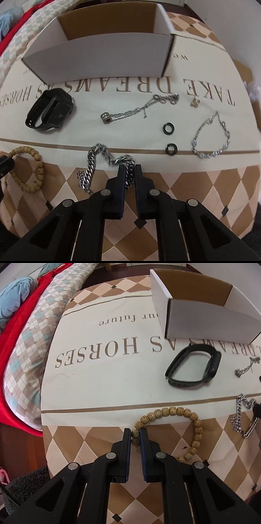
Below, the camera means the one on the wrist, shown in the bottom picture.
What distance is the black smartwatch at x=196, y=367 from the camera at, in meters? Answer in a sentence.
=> Measured from the camera, the black smartwatch at x=196, y=367 is 0.146 meters away.
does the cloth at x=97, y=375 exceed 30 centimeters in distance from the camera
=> No
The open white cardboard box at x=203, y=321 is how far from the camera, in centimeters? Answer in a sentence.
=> The camera sees the open white cardboard box at x=203, y=321 at a depth of 11.8 centimeters.
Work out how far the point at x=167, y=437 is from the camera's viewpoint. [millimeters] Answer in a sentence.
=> Seen from the camera, the point at x=167, y=437 lies at a depth of 131 millimeters.
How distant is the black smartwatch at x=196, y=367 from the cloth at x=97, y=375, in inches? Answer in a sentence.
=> Going straight from the cloth at x=97, y=375 to the black smartwatch at x=196, y=367 covers 5.3 inches.
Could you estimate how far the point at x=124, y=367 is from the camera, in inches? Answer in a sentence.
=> The z-distance from the camera to the point at x=124, y=367 is 6.3 inches.
